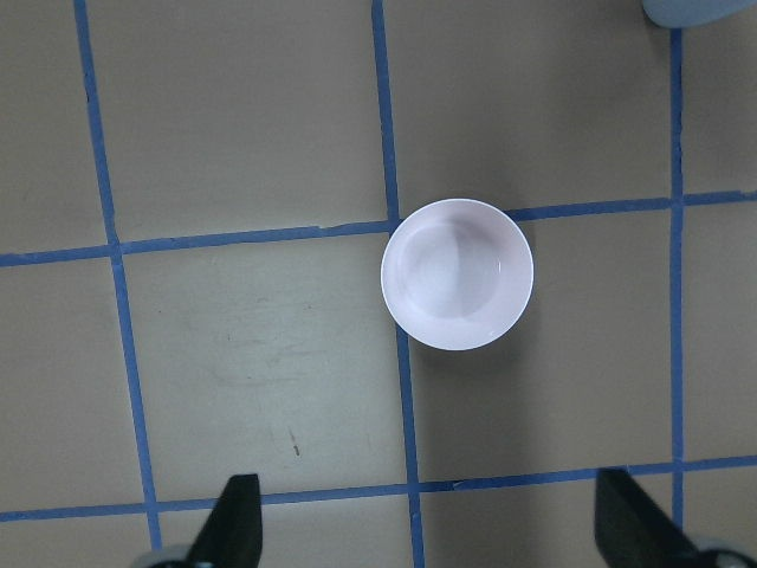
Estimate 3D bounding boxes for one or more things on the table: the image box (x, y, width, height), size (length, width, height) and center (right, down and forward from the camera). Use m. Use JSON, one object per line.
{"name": "white plate", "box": [381, 199, 152, 151], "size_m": [0.119, 0.117, 0.037], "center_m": [0.063, -0.009, 0.455]}

